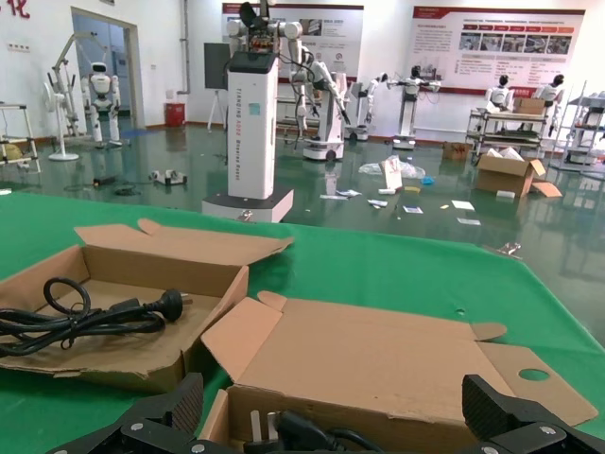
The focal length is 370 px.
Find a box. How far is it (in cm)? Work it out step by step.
Position in the image: (379, 374)
Edge pixels: (224, 368), (562, 380)
Span in pixels = sqrt((562 - 224)^2 + (380 - 368)^2) = 338 px
True span ≈ 29.9 cm
Depth = focal length * true span / span in pixels = 370 * 29.9 / 338 = 32.7 cm
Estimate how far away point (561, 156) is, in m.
5.71
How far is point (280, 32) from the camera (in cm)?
244.7
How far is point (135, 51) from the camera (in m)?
6.41
